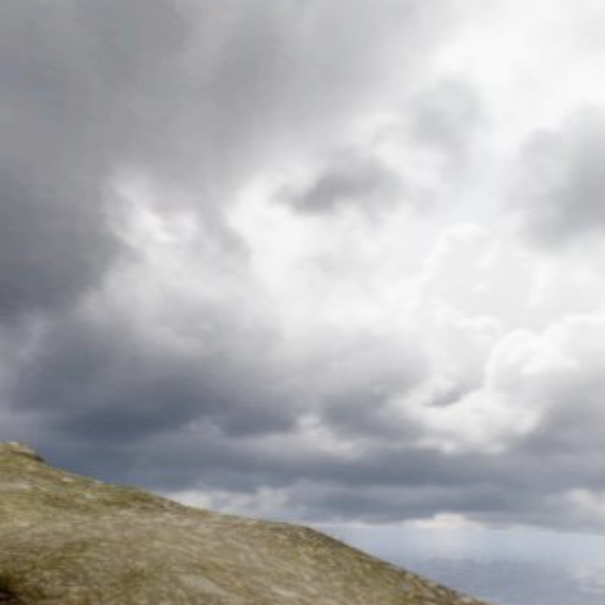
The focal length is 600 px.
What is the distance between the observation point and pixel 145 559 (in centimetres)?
1880

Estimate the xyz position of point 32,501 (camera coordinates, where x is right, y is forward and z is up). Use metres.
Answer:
(-17.20, 35.31, -12.93)

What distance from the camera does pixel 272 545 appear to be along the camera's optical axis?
3196cm

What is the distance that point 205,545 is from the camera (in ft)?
80.9

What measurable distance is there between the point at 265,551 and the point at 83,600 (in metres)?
15.2

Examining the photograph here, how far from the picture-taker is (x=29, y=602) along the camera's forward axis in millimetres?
15545

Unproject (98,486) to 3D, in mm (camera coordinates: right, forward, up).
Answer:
(-16248, 44581, -14981)

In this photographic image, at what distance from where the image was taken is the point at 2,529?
2250 centimetres

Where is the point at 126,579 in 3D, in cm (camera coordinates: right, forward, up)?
(-551, 1709, -880)

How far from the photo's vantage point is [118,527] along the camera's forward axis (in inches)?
898

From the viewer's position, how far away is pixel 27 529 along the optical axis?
20743 millimetres

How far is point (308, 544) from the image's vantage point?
3415 cm

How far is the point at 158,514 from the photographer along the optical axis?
3897 centimetres
